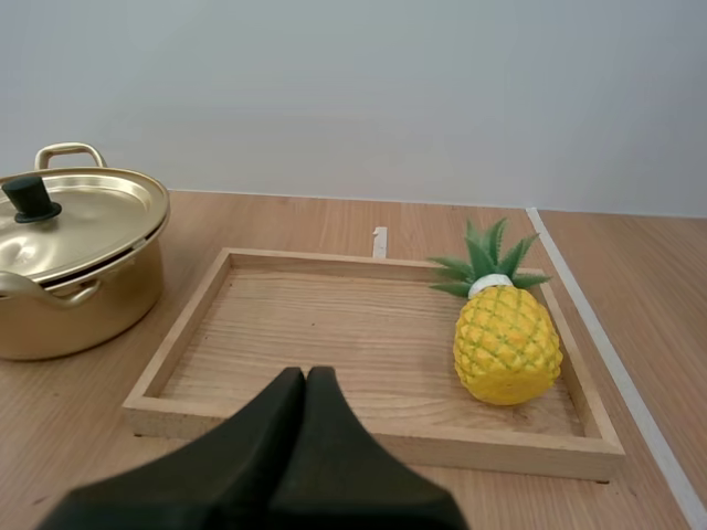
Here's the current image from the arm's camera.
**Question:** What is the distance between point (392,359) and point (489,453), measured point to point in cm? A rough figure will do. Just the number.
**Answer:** 8

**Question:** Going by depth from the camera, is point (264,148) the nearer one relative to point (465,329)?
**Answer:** no

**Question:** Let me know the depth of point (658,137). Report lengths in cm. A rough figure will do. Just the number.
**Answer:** 42

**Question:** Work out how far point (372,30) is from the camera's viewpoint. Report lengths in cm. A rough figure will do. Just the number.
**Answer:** 38

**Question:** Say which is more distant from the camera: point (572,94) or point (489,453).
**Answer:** point (572,94)

